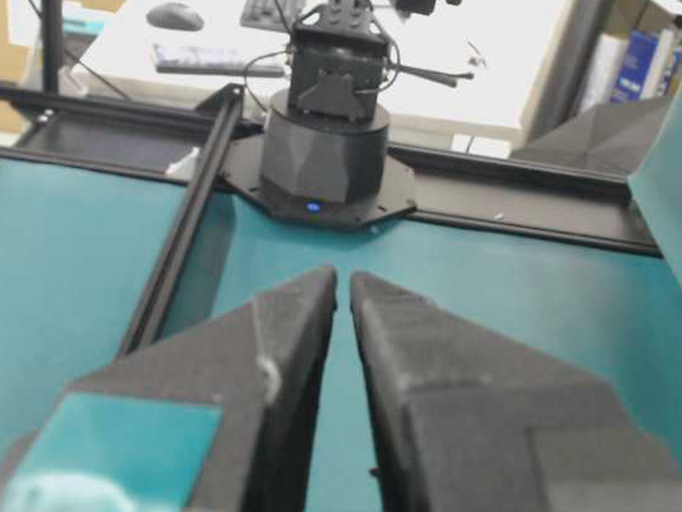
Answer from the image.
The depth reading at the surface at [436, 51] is 1.69 m.
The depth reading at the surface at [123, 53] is 1.35 m.
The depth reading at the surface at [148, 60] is 1.34 m.
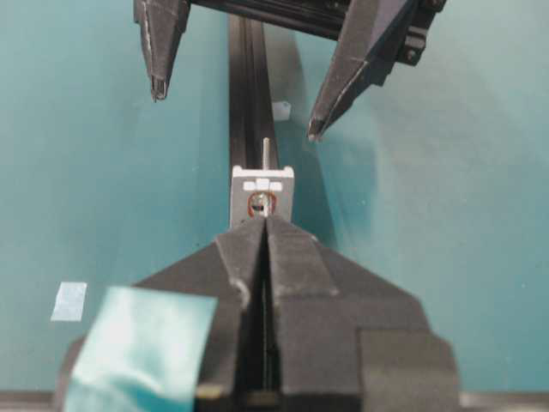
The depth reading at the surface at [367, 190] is 0.27 m.
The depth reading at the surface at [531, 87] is 0.34 m.
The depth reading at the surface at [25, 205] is 0.24 m.
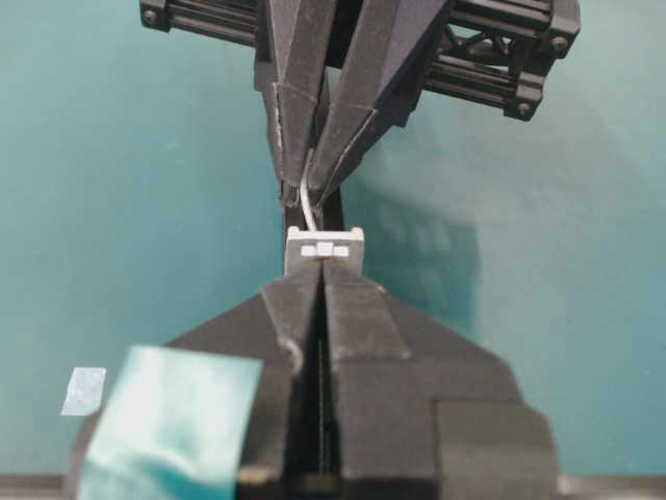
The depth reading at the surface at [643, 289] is 0.25 m.
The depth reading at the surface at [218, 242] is 0.25 m.
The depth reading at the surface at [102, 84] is 0.33 m.
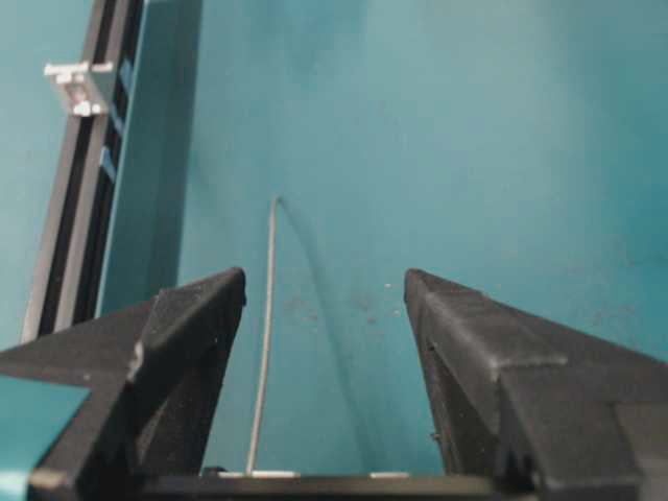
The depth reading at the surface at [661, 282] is 0.29 m.
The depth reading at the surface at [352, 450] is 0.26 m.
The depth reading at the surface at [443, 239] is 0.31 m.
